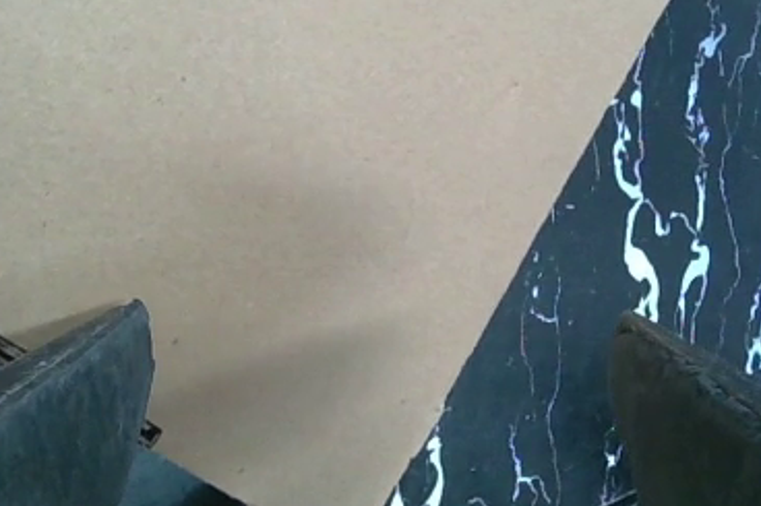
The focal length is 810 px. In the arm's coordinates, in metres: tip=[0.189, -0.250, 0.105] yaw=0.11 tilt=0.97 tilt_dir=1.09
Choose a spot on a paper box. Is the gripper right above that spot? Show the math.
Paper box: at (240, 27)
Going straight down, the gripper lands at: (305, 310)
Gap right in the image: about -0.014 m
Gap up in the image: about 0.056 m
Image right, in the arm's axes = (cos(yaw), sin(yaw)) = (cos(0.11), sin(0.11)) = (0.994, 0.110)
Image up, in the arm's axes = (-sin(yaw), cos(yaw)) = (-0.110, 0.994)
Move = gap right * image right + gap up * image up = -0.014 * (0.994, 0.110) + 0.056 * (-0.110, 0.994) = (-0.020, 0.054) m
New position = tip + move = (0.189, -0.250) + (-0.020, 0.054) = (0.169, -0.196) m
Length of the move = sqrt((-0.020)^2 + 0.054^2) = 0.058 m
Lined up (within 0.02 m)? 0.058 >= 0.02, so no
